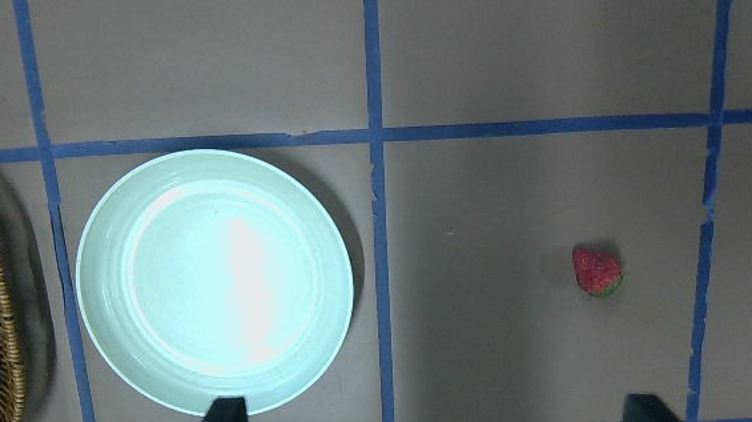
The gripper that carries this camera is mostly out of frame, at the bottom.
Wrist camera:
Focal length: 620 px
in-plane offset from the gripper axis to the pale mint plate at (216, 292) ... 14.6 cm to the left / 4.5 cm down.
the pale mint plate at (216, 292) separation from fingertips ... 33.3 cm.
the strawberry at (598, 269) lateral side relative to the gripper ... Right.
